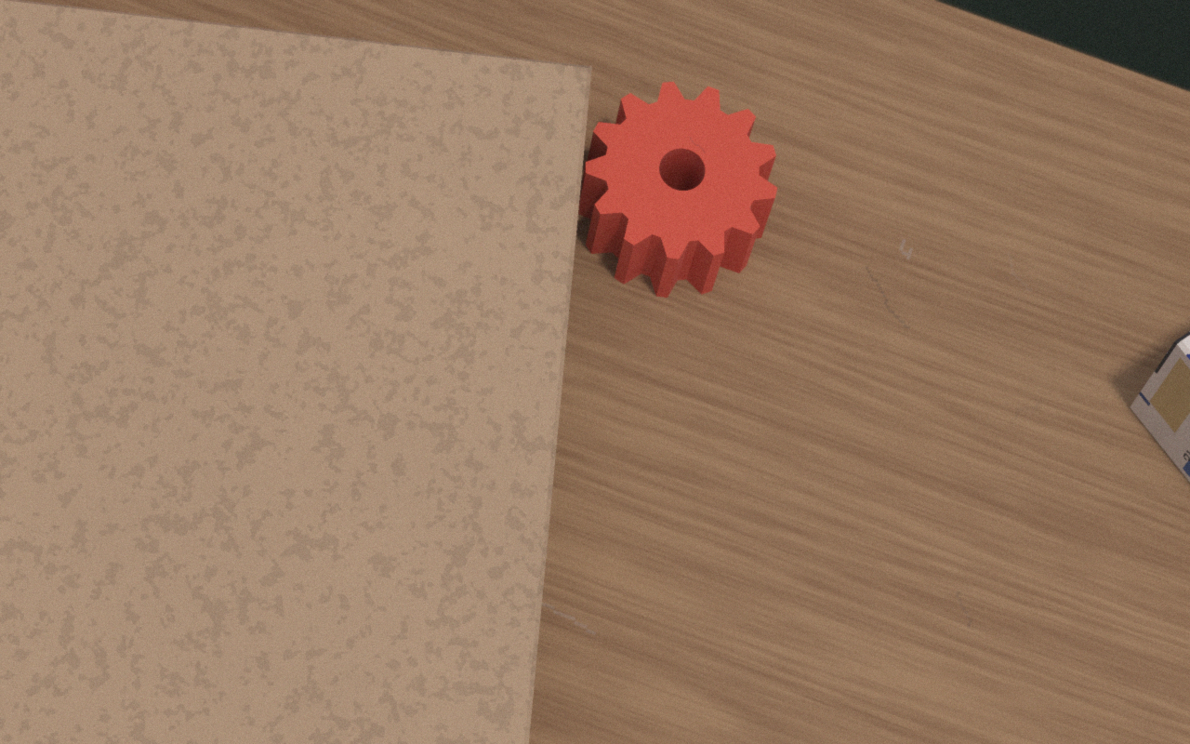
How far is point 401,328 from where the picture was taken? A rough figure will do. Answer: 598mm
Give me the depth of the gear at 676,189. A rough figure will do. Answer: 638mm
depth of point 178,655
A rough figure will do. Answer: 574mm
